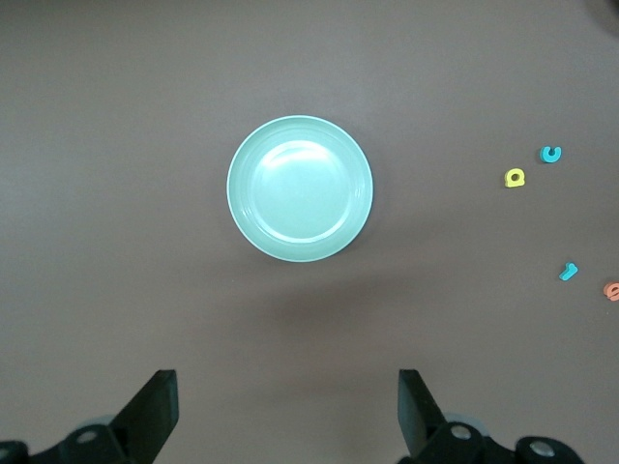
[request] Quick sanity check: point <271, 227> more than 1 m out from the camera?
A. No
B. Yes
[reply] A
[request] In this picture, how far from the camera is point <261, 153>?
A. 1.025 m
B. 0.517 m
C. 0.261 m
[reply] B
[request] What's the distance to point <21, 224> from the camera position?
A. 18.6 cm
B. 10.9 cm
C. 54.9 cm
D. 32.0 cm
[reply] C
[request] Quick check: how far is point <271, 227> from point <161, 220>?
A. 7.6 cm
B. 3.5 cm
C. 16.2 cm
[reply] C
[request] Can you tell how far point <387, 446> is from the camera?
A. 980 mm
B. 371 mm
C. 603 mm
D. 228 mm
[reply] C
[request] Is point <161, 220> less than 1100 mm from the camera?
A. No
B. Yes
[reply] B
